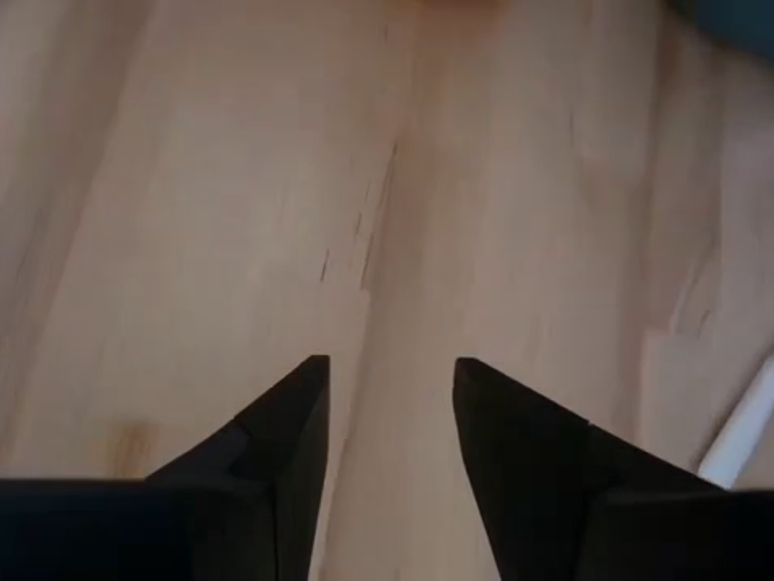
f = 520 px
> What's the horizontal offset of the handle from the tool tip in this view? Reply in plain English.
The side-to-side move that centers the gripper on the handle is 17.5 cm right.
> Going 8 cm along the direction the fingers point: short of the handle still?
yes
